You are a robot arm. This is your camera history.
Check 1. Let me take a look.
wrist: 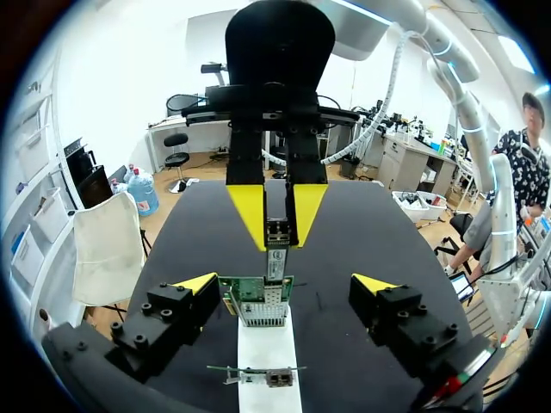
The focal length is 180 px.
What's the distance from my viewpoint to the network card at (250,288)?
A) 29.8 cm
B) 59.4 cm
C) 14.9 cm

C)

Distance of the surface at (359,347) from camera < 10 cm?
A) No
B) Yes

A)

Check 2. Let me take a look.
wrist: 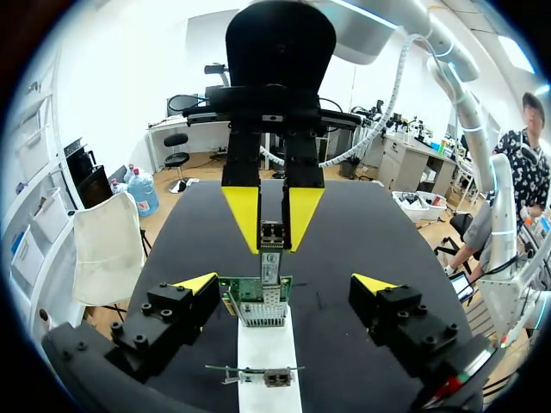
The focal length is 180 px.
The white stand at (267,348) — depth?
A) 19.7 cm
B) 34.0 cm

A)

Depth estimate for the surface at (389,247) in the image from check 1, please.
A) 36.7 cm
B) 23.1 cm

A)

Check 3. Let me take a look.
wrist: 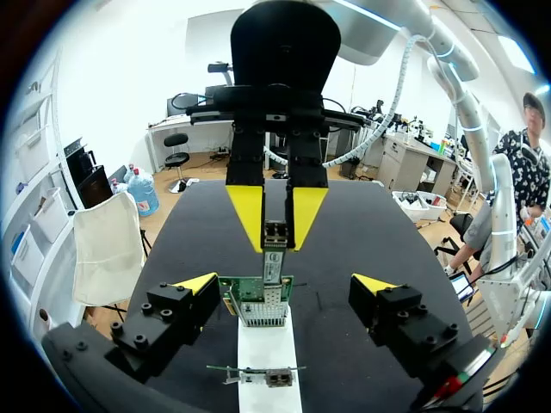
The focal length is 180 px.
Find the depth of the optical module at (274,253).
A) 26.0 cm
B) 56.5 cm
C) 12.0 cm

C)

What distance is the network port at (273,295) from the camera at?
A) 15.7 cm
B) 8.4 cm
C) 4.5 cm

A)

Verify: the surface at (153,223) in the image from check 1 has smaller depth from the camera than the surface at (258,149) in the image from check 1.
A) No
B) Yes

A)

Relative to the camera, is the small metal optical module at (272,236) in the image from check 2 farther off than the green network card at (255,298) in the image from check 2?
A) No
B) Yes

A)

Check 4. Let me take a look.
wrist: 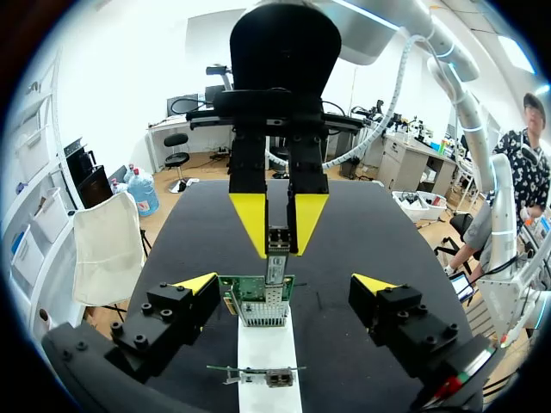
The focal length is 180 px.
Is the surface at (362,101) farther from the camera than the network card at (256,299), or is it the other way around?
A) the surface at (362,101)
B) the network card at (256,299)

A)

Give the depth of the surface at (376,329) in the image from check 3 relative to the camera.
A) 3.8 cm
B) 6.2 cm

B)

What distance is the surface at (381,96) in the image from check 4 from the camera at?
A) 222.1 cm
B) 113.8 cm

A)

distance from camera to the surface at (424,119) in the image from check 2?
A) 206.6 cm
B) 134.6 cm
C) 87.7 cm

A)

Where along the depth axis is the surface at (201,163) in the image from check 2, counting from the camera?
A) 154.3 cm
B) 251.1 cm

B)

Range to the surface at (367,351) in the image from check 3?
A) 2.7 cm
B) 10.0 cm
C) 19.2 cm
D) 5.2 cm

C)

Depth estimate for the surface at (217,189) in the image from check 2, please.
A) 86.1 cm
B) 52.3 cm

B)

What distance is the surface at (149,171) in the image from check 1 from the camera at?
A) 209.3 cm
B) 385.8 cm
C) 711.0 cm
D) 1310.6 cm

A)

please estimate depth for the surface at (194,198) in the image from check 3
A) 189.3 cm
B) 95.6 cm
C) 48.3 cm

C)

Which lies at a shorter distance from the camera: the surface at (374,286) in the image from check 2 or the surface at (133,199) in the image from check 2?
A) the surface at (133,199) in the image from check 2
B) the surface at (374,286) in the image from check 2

B)

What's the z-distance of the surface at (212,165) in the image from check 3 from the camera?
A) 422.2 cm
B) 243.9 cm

B)

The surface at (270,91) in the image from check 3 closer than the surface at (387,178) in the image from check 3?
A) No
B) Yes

B)

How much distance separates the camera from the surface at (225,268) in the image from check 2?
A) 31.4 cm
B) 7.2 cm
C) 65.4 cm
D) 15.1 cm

A)

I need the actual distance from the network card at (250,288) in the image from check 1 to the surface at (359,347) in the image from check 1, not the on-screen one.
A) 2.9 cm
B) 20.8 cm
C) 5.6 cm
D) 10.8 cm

B)

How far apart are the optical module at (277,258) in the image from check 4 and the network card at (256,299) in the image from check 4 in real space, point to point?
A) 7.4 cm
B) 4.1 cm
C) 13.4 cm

A)

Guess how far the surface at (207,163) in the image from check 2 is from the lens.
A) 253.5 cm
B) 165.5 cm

A)

